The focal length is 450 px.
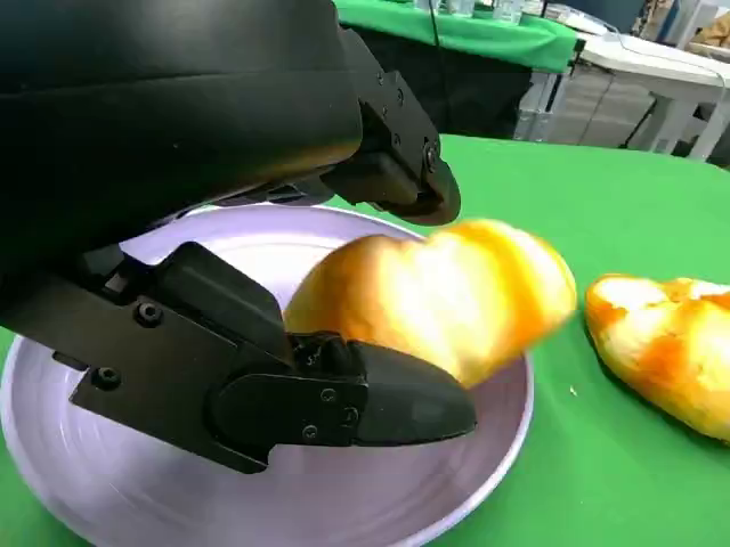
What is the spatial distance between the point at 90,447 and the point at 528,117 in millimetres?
908

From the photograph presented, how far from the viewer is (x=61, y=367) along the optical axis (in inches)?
6.49

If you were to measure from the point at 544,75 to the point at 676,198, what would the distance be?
1.631ft

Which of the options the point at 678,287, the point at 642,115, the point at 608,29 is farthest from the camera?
the point at 642,115

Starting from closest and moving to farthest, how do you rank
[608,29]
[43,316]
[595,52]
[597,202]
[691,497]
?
[43,316] → [691,497] → [597,202] → [595,52] → [608,29]

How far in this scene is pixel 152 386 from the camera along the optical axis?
80 millimetres

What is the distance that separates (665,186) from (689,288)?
269 millimetres

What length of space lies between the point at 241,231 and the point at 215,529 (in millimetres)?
159

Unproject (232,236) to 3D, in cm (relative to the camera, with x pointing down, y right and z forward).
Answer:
(-2.2, -7.8, 25.2)

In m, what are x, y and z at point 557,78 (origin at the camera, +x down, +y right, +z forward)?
(-0.372, 0.349, 0.836)

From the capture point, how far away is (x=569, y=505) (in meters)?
0.162

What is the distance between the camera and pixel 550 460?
177mm

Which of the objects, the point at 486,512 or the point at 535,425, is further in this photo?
the point at 535,425

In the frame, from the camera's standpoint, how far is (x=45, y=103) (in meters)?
0.051

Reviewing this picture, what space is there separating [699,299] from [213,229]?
0.248 metres

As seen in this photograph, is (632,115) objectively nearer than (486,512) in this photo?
No

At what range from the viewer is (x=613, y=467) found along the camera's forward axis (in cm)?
17.7

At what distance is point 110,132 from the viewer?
5.5 cm

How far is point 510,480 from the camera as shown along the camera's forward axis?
16.8 cm

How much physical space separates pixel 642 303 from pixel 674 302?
15 mm

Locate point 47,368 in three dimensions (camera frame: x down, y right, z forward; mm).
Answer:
(34, -116, 159)

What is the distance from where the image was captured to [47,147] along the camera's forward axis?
0.052 metres

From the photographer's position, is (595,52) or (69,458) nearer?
(69,458)
